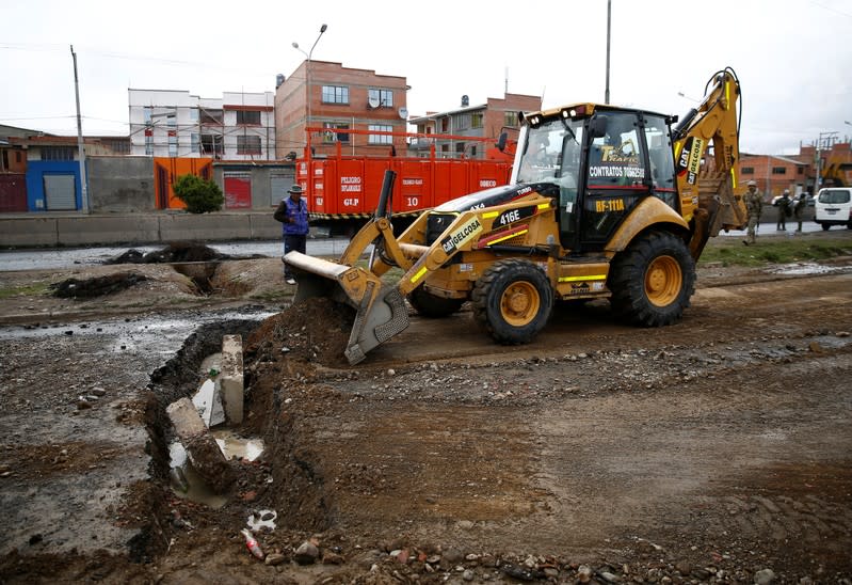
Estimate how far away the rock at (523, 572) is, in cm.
341.6
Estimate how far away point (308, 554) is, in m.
3.549
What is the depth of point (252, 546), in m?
3.725
